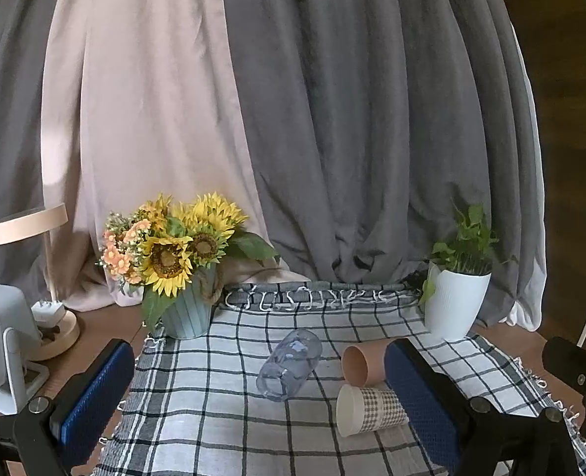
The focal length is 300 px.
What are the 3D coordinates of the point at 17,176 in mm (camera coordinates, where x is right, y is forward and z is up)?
(-689, 519, 173)

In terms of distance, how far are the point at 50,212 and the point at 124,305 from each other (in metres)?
0.34

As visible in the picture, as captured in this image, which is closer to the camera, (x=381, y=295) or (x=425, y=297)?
(x=425, y=297)

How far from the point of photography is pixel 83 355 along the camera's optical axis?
1.517 ft

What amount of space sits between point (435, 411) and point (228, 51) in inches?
28.76

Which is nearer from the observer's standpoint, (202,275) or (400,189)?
(202,275)

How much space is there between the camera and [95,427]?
0.202 feet

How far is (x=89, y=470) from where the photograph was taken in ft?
0.76

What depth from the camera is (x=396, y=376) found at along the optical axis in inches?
3.81

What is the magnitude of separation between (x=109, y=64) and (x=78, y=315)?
604mm

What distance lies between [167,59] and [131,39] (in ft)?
0.33

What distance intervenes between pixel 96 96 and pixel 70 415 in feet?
2.18

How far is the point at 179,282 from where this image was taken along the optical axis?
433 millimetres

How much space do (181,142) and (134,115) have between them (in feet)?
0.40

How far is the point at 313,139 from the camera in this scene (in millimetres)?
583

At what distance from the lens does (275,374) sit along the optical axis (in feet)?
1.56

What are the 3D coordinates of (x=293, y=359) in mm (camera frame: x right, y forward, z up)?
(5, 513, -217)

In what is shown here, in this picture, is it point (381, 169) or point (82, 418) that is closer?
point (82, 418)

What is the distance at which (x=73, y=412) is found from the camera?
0.05 m

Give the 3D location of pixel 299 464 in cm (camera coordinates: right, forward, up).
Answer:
(1.7, 30.1, -28.1)

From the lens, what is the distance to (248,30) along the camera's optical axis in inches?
21.61
